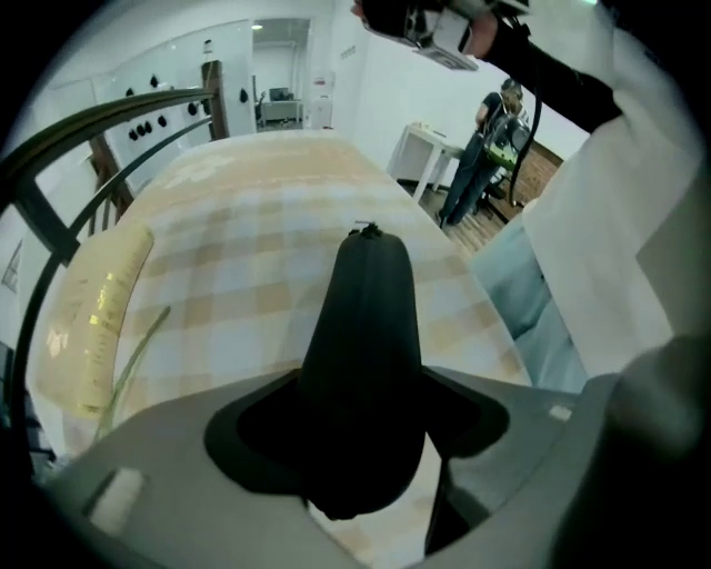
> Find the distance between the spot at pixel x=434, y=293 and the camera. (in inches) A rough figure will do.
7 in.
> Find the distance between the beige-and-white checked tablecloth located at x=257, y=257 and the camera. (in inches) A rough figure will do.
6 in.
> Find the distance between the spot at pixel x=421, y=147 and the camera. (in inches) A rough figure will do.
58 in.
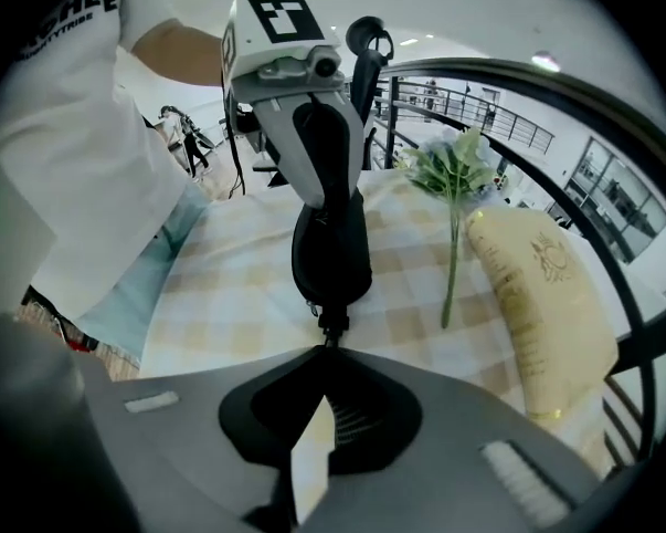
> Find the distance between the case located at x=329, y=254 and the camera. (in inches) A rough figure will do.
5 in.
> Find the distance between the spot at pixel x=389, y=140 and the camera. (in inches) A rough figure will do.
35 in.
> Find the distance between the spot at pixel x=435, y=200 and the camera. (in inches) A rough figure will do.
9 in.
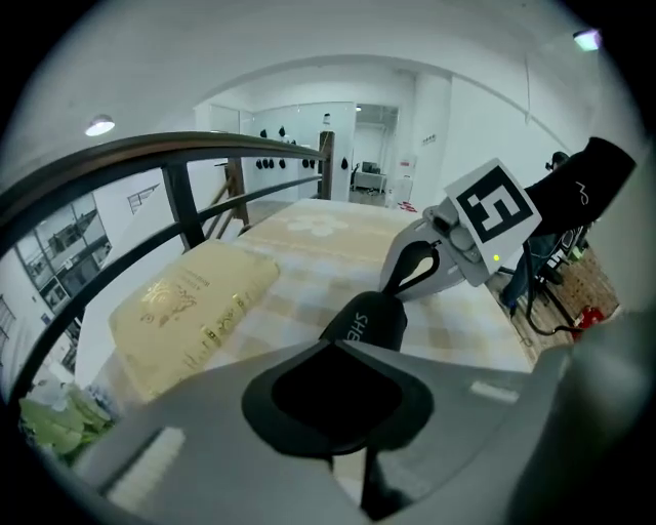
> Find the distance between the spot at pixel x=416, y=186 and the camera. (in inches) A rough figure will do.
80 in.
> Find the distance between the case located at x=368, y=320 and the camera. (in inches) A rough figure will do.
5 in.
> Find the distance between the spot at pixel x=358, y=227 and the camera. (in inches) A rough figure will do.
18 in.
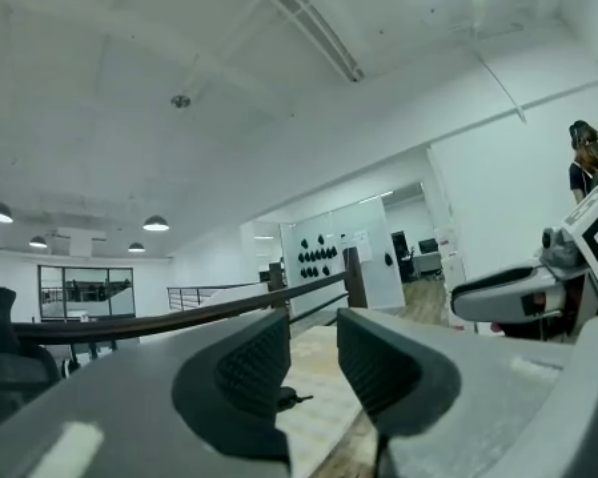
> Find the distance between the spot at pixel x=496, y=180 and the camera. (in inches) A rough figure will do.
53 in.
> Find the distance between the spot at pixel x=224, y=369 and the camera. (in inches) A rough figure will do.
3 in.
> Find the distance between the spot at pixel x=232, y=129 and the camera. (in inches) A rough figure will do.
121 in.
